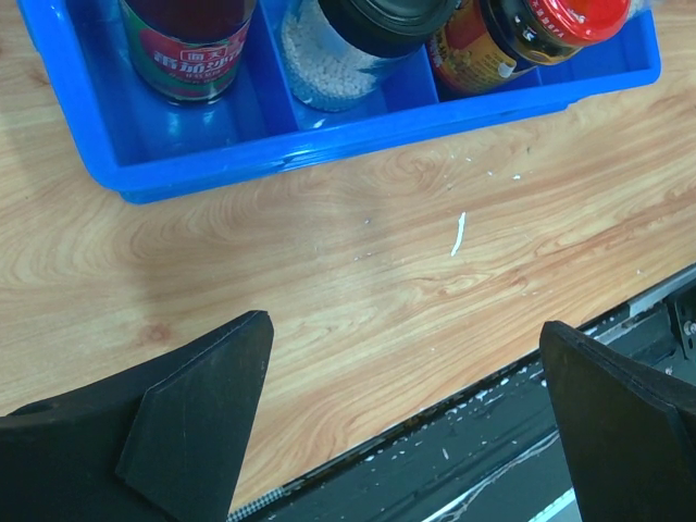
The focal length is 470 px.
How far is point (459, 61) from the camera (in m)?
0.263
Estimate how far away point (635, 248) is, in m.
0.436
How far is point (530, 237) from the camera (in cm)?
37.8
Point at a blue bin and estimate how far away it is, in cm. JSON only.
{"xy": [123, 127], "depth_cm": 24.7}
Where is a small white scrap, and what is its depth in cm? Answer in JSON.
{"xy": [462, 218], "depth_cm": 34.8}
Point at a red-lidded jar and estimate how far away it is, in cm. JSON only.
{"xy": [504, 37], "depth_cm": 23.1}
